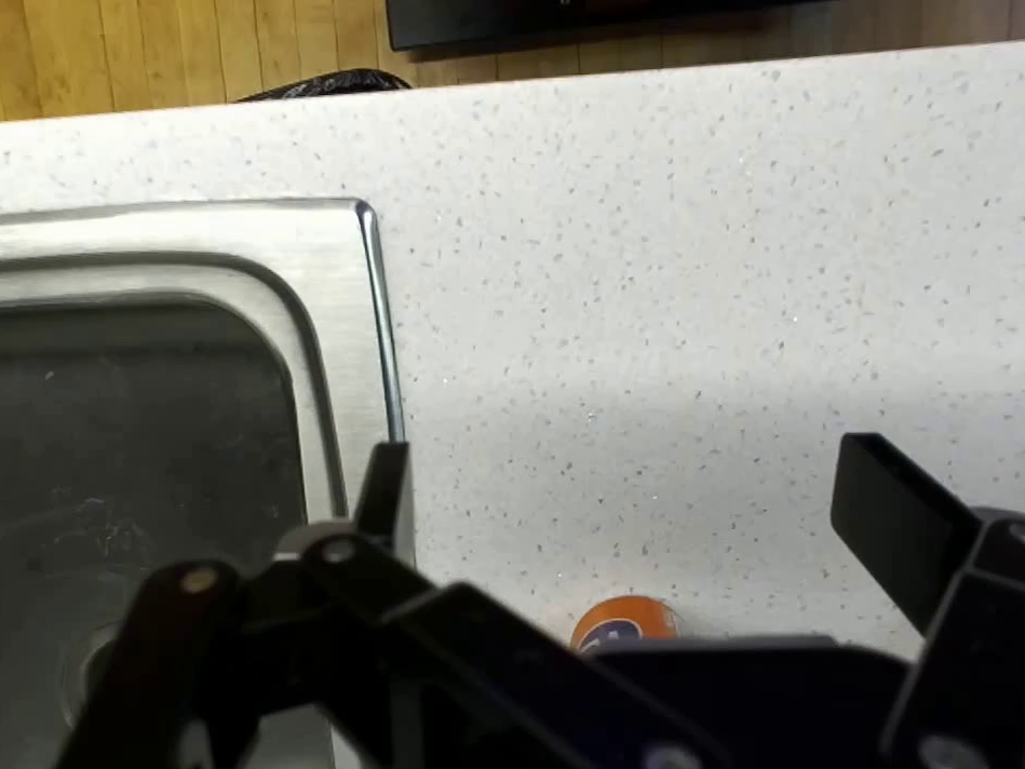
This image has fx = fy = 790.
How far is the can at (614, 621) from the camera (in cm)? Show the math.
True size: about 4.8 cm
Endpoints: (573, 627), (675, 613)
Apparent size = sqrt((675 - 573)^2 + (627 - 613)^2) = 103 px
Distance = focal length * true size / apparent size = 790 * 4.8 / 103 = 36.8 cm
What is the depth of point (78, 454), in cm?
48.9
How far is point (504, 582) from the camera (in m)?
0.376
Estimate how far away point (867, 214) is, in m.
0.331
